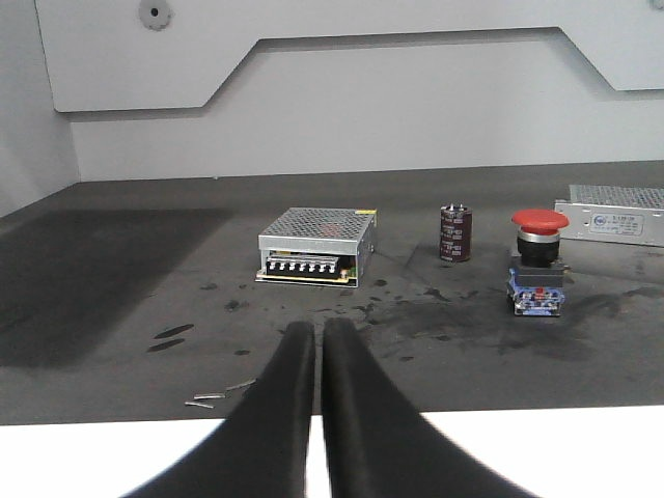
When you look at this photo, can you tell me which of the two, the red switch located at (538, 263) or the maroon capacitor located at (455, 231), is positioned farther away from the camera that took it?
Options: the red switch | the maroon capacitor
the maroon capacitor
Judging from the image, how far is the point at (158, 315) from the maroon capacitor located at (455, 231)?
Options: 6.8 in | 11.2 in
11.2 in
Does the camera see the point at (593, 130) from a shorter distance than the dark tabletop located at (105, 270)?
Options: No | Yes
No
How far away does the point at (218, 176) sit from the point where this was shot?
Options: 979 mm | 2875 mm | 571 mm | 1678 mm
979 mm
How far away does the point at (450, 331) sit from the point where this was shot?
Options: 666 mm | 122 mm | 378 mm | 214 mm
378 mm
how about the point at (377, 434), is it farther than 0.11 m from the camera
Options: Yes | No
No
